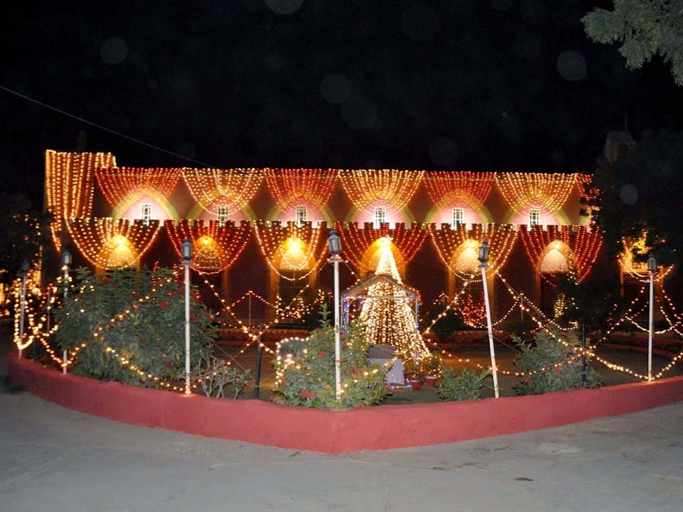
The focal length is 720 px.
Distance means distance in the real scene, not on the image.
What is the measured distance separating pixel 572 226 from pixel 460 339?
26.9 feet

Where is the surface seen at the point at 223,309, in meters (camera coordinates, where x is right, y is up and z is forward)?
(-4.66, -2.14, 28.67)

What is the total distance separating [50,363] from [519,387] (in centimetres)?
835

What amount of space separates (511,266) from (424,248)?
369 centimetres

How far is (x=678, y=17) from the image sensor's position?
25.1 ft

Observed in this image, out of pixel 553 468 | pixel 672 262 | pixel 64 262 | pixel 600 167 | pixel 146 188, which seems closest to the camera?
pixel 553 468

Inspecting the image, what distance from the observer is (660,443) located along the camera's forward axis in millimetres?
8602

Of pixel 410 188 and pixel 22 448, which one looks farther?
pixel 410 188

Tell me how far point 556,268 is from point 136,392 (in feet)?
74.8

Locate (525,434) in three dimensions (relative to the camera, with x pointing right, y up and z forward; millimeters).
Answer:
(2270, -2203, 8953)

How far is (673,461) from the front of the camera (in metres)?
7.71

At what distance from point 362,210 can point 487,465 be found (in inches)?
928

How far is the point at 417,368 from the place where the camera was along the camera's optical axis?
1456 centimetres

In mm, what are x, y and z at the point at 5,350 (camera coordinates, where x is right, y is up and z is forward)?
(-9296, -2612, 20047)

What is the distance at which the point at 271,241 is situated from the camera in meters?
28.6

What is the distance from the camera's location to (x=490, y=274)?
29047 mm

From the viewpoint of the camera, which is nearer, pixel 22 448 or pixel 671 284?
pixel 22 448

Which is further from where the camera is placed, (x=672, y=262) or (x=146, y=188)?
(x=146, y=188)

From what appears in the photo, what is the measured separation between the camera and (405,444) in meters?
8.11

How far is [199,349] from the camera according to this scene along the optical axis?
35.1 feet

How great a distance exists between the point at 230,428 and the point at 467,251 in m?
21.5

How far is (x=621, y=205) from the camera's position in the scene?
2209 cm

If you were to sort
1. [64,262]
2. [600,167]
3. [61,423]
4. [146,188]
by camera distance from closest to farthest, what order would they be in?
[61,423], [64,262], [600,167], [146,188]
